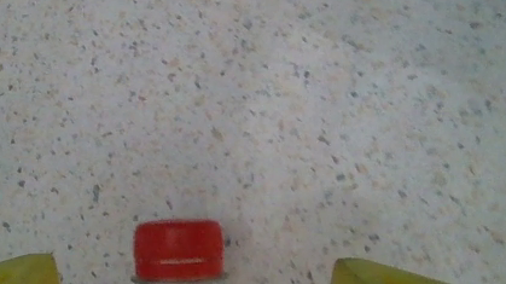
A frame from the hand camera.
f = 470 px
What is the length of the cap at its widest or tallest, whichever is longer? Use cm. Answer in a sentence. -> The overall length of the cap works out to 3.0 cm.
Tell me how wide the cap is. Use cm. Answer in a sentence. -> In reality, the cap is 2.0 cm wide.
What's the range from the camera to the cap? Use cm. Answer in a sentence. -> The cap is at a depth of 15.4 cm.
